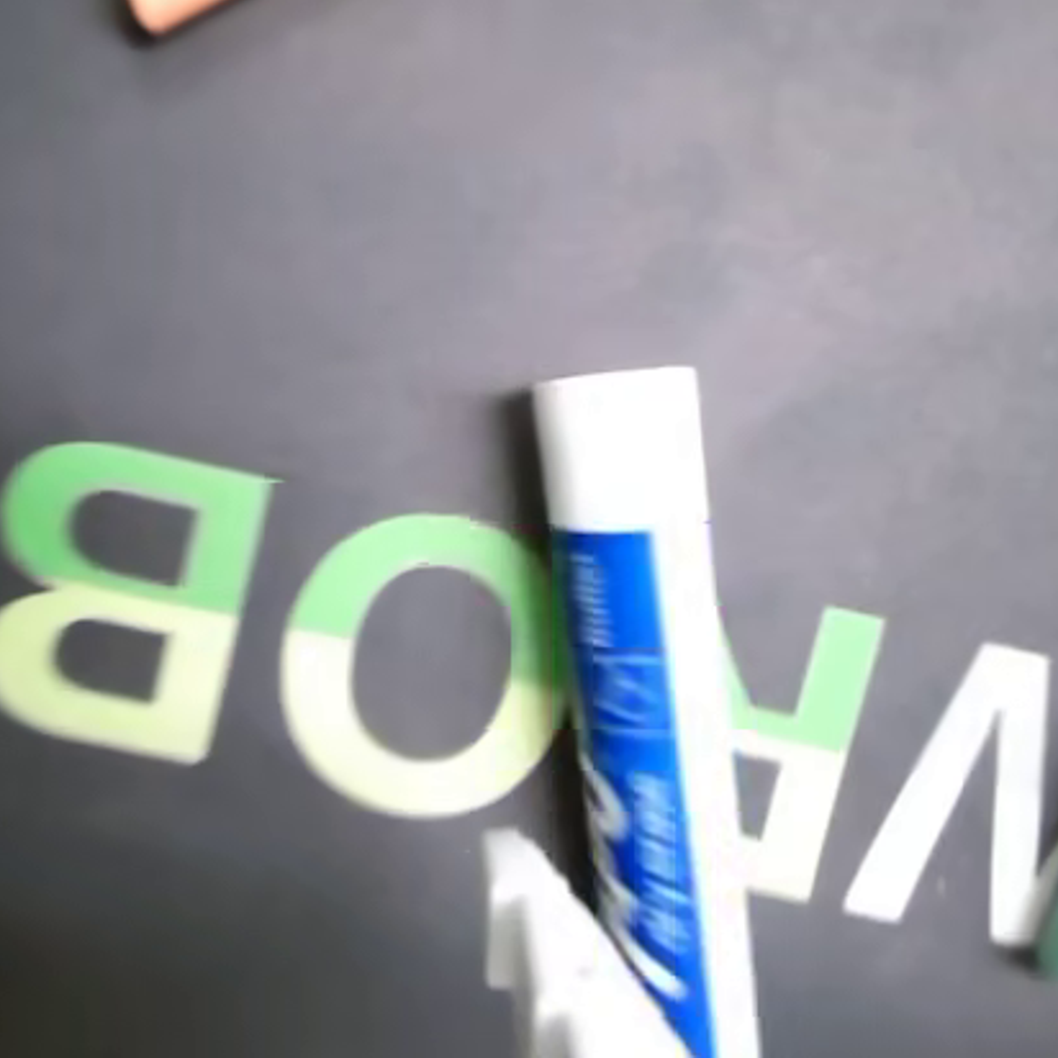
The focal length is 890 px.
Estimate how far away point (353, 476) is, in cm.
11.9
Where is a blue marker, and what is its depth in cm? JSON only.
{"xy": [620, 435], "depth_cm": 10.1}
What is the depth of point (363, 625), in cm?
12.0
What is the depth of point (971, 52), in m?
0.114
